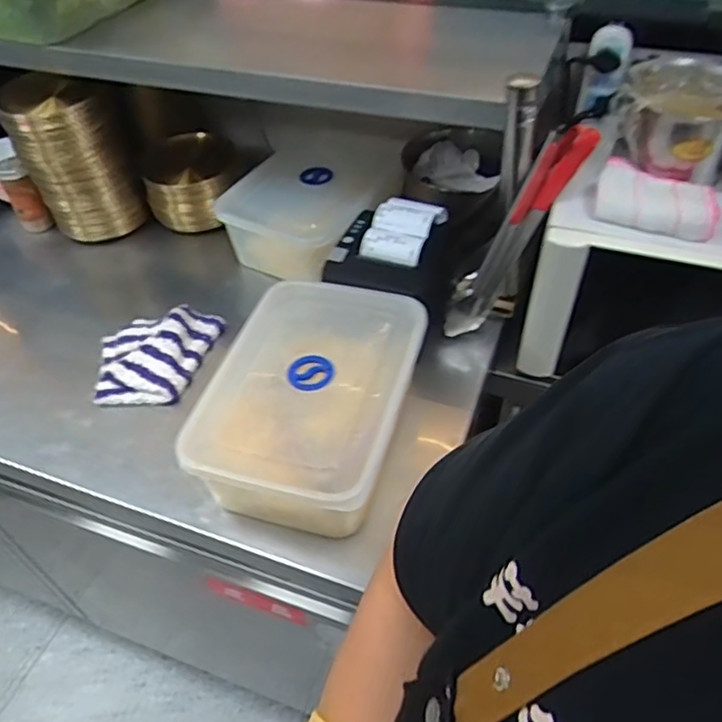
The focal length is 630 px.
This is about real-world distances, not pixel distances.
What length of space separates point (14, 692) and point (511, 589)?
4.973 feet

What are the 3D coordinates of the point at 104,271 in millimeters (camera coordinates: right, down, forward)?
(-469, -163, 1145)

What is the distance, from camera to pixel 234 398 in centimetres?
68.9

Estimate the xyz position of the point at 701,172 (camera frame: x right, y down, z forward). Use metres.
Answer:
(0.397, -0.220, 0.732)

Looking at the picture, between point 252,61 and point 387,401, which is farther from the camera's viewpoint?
point 252,61

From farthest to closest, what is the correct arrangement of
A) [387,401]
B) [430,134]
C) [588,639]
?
[430,134]
[387,401]
[588,639]

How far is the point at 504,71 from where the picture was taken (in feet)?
2.39

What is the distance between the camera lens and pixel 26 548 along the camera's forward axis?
1.12 metres

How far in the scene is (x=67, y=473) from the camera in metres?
0.77

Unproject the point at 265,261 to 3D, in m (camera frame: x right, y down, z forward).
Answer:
(-0.151, -0.157, 0.995)

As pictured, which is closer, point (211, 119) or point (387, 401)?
point (387, 401)

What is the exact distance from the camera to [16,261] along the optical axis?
120.3 centimetres

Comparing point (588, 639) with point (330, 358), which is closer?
point (588, 639)

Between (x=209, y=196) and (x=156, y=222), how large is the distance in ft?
0.42

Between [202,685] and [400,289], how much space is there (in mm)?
1017

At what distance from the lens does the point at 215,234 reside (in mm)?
1126

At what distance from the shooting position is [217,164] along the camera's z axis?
1186 millimetres

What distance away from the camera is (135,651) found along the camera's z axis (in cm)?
138.0

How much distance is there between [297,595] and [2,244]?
0.91 m

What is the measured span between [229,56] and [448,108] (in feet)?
1.52

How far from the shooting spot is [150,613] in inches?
46.05

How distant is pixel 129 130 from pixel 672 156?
88.0cm

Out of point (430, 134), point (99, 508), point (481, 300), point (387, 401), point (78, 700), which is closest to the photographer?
point (387, 401)
